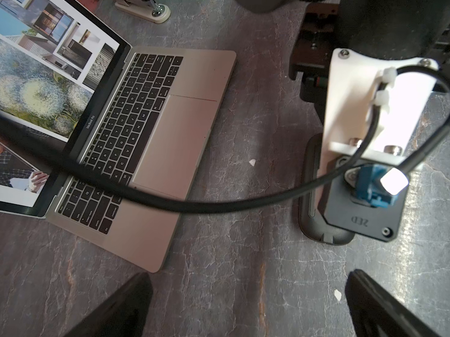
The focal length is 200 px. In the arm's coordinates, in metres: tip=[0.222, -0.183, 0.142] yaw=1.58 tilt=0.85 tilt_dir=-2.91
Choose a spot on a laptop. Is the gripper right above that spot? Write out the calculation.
Laptop: pixel (120, 104)
Spot straight below the gripper: (280, 260)
Gap right in the picture ≈ -0.250 m
Gap up in the picture ≈ 0.221 m
Picture right, in the arm's axes = (cos(yaw), sin(yaw)) = (cos(1.58), sin(1.58)) = (-0.009, 1.000)
Picture up, in the arm's axes = (-sin(yaw), cos(yaw)) = (-1.000, -0.009)
Move = gap right × picture right + gap up × picture up = -0.250 × (-0.009, 1.000) + 0.221 × (-1.000, -0.009) = (-0.219, -0.252) m
Target = tip + move = (0.222, -0.183) + (-0.219, -0.252) = (0.003, -0.435) m
Distance to move = √((-0.219)² + (-0.252)²) = 0.334 m
Lined up (within 0.02 m)? 0.334 ≥ 0.02, so no
